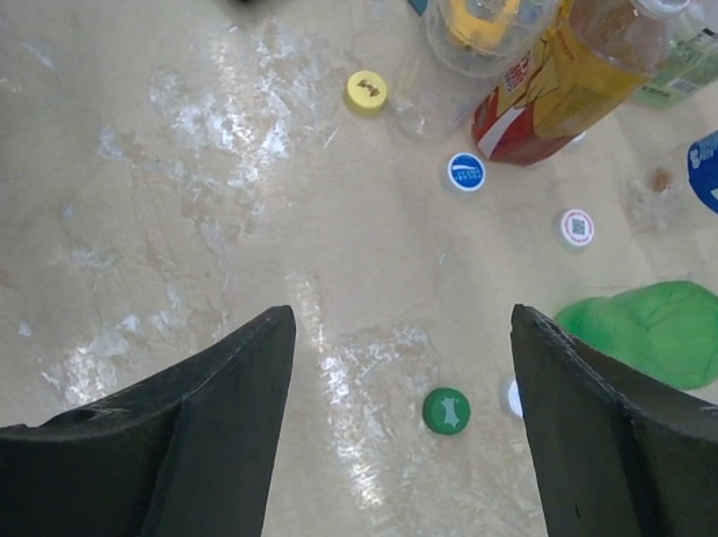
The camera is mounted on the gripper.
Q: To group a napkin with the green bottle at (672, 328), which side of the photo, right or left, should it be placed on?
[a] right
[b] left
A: a
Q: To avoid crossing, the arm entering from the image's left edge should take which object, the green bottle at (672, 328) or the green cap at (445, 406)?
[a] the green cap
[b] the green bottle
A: a
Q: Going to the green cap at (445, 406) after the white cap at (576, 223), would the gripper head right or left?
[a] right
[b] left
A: b
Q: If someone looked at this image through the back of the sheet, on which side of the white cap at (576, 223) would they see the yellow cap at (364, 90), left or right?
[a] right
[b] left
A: a
